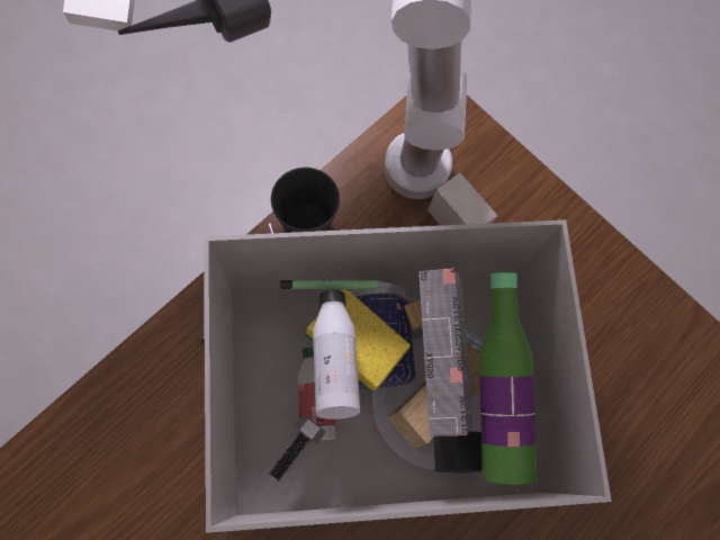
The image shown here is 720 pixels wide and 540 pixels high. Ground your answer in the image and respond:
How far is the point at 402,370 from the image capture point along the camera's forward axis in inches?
33.29

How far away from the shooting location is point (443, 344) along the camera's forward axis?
0.764 metres

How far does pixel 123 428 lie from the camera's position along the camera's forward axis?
90.8 centimetres

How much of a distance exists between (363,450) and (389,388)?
0.086m

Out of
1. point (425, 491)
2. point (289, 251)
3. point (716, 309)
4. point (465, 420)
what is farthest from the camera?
point (716, 309)

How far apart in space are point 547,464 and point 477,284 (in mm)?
257

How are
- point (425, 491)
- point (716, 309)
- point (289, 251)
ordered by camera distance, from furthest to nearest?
point (716, 309), point (425, 491), point (289, 251)

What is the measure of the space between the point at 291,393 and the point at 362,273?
183 millimetres

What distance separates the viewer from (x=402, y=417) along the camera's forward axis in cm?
84.4

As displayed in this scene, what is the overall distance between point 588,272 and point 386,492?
41.8 centimetres

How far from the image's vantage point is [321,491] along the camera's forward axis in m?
0.897

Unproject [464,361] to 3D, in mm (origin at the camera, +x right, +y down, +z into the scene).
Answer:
(117, 103, 790)

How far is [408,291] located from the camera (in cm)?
97.9

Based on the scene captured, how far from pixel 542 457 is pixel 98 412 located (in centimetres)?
57.4

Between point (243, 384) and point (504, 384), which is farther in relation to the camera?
point (243, 384)

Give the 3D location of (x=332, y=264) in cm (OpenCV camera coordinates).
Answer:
(-3.4, -0.6, 87.4)

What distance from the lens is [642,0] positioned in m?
2.033

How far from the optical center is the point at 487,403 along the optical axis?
0.783 metres

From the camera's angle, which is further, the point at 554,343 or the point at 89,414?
the point at 89,414

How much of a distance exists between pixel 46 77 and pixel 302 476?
1.440m

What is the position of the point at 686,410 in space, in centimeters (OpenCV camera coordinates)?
(44.4, 19.0, 95.7)

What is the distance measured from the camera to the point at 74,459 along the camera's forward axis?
2.933 ft
